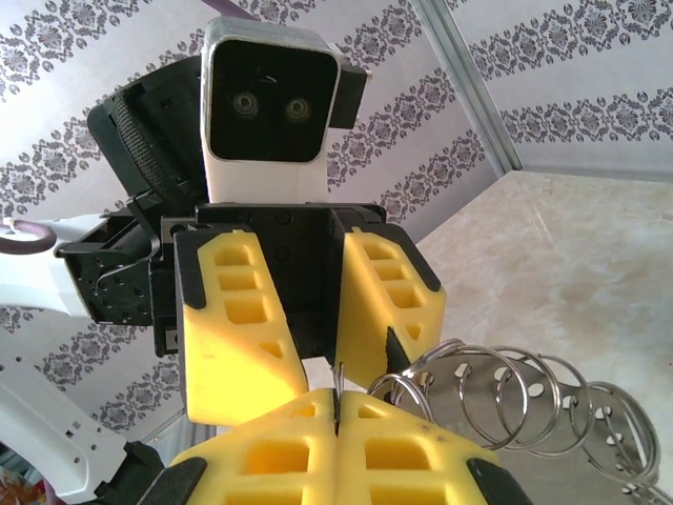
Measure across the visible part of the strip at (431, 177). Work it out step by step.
Actual span ≈ 6.2 cm
Edges: (422, 165), (441, 189)
Span in pixels = √((441 − 422)² + (189 − 165)²) = 31 px
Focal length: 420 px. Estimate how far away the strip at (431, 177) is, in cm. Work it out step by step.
Distance = focal length × actual span ÷ span in pixels = 420 × 6.2 ÷ 31 = 84.0 cm
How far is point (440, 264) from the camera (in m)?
0.675
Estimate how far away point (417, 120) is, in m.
0.780
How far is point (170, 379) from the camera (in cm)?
77.6
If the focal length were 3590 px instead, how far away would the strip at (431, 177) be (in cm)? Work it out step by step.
Distance = focal length × actual span ÷ span in pixels = 3590 × 6.2 ÷ 31 = 718.0 cm
